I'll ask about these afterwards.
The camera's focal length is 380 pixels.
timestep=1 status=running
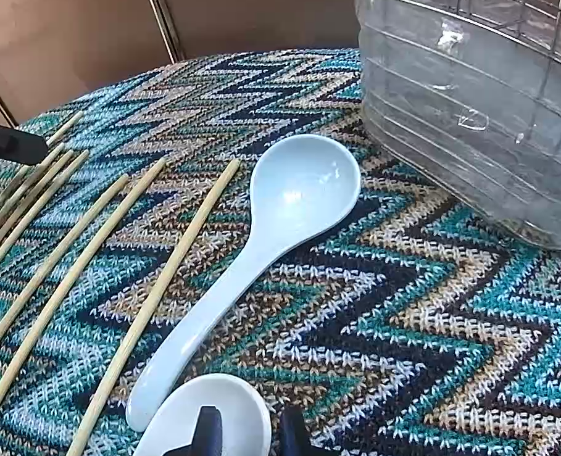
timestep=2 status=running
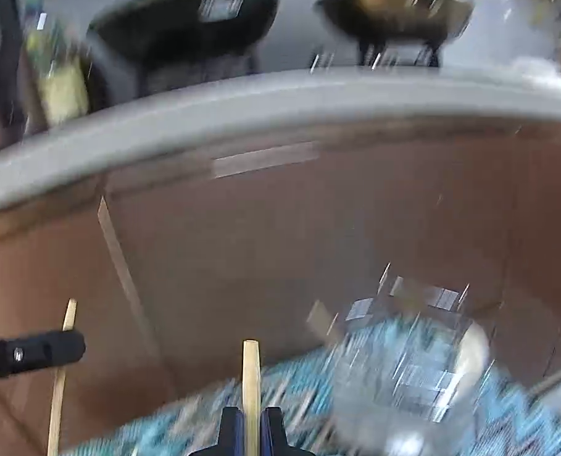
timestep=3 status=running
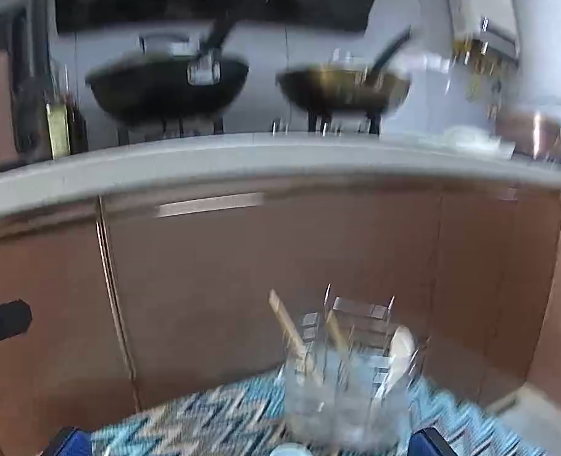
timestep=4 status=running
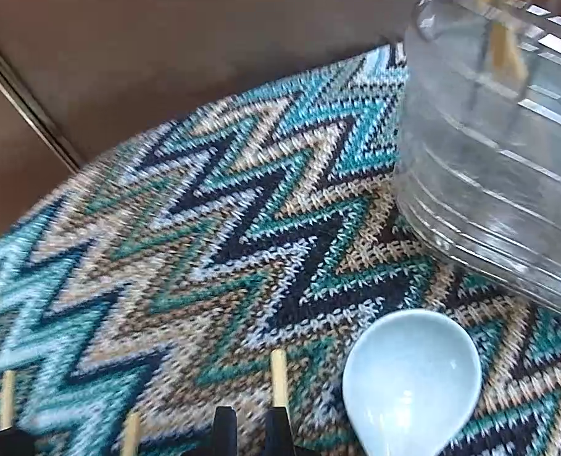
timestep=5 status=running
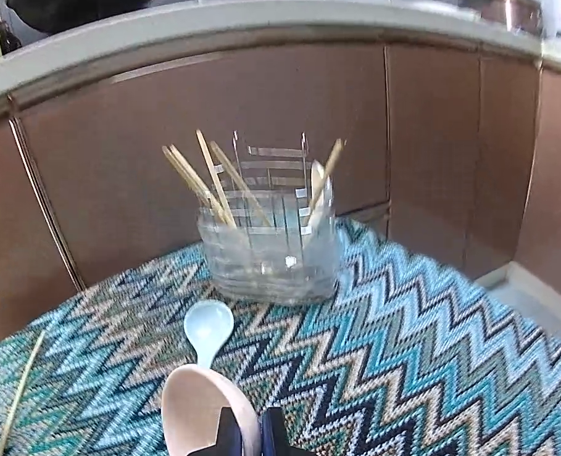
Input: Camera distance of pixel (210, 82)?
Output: 0.488 metres
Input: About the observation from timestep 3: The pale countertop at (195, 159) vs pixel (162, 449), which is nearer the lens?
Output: Pixel (162, 449)
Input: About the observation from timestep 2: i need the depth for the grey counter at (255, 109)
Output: 0.369 metres
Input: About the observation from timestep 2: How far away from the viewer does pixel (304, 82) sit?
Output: 0.373 metres
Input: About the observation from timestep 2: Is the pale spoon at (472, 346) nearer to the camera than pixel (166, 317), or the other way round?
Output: The pale spoon at (472, 346)
